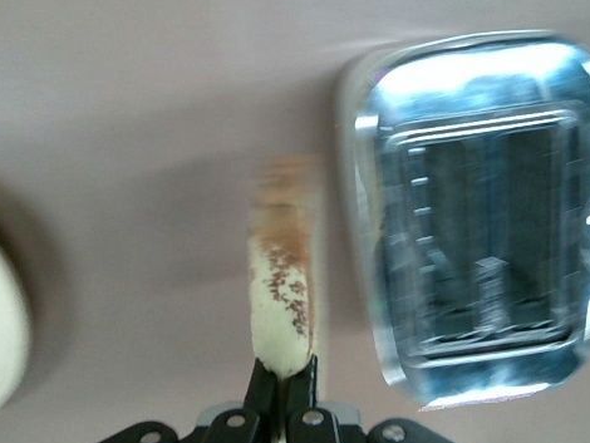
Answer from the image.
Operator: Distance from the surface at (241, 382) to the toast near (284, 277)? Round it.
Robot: 17 inches
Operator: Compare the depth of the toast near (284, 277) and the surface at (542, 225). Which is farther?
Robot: The surface at (542, 225)
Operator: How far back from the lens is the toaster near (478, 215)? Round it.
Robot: 12 inches
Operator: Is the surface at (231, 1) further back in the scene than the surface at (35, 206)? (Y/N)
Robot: N
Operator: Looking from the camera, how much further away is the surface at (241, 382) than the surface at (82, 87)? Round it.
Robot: 4 inches
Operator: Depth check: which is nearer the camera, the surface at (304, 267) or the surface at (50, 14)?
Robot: The surface at (304, 267)
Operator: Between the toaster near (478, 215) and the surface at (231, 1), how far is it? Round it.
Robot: 11 inches
